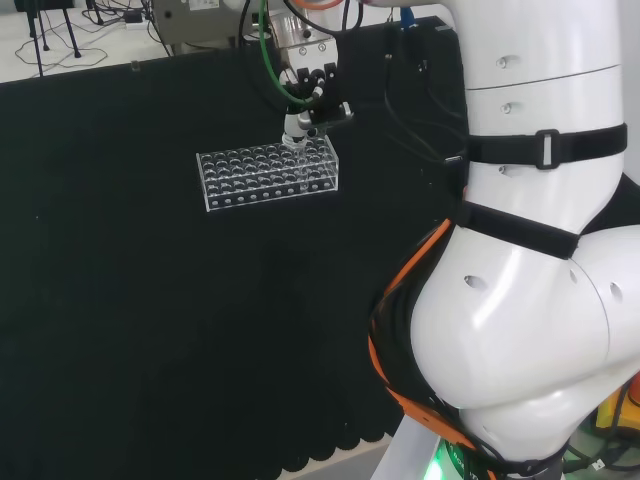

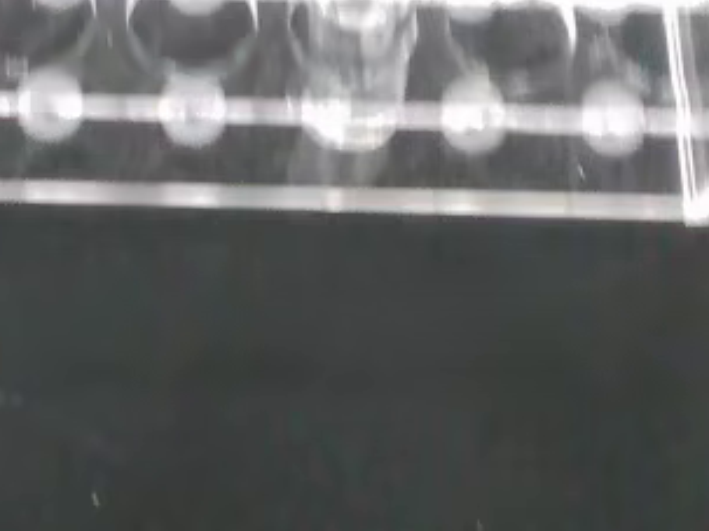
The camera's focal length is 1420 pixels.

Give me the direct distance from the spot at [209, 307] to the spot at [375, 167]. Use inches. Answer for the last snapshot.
1.5in.

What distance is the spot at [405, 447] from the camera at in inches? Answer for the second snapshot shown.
8.9in.

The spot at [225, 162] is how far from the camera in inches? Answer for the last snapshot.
9.4in.

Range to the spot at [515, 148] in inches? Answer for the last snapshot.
9.7in.

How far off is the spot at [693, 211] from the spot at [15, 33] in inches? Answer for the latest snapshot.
4.7in.

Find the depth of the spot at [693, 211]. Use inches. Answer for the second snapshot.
9.7in.

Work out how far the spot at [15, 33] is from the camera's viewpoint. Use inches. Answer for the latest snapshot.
9.3in.

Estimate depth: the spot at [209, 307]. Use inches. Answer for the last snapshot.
9.0in.

